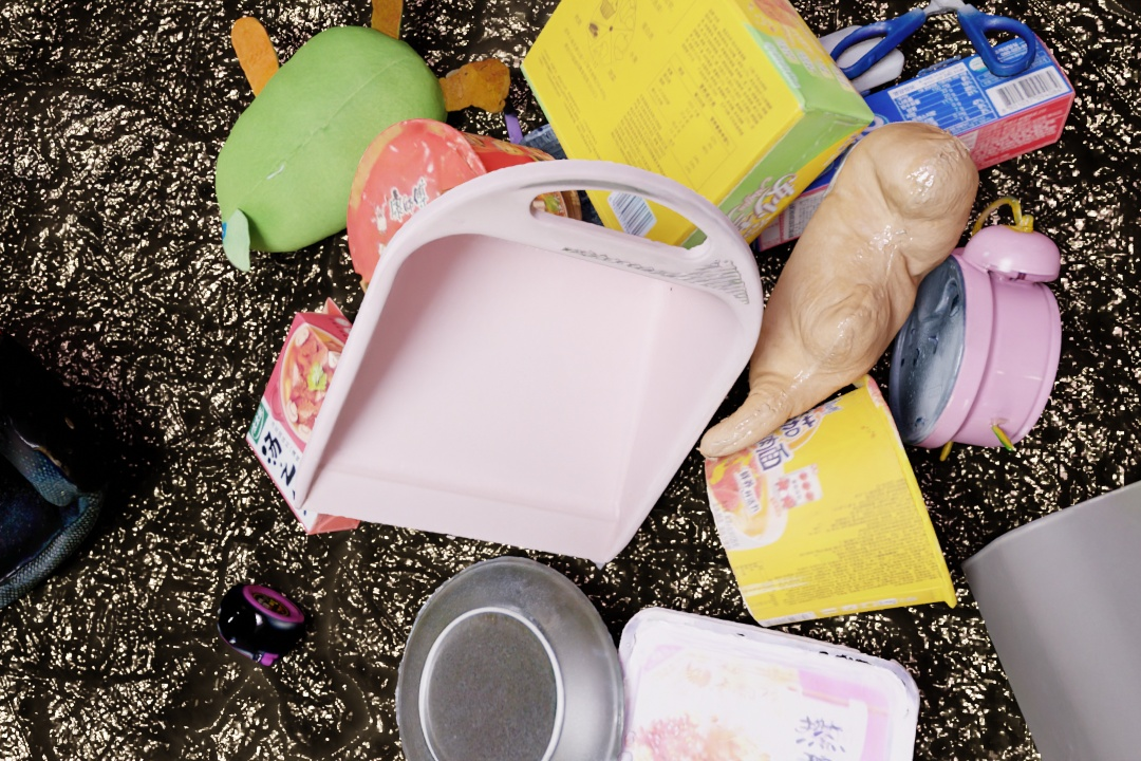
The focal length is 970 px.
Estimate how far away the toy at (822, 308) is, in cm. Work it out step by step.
Endpoints: (917, 122), (724, 457)
True size ≈ 22.8 cm
Size in pixels = √((917 − 724)² + (457 − 122)²) = 387 px
Depth = focal length × true size / size in pixels = 970 × 22.8 / 387 = 57.1 cm
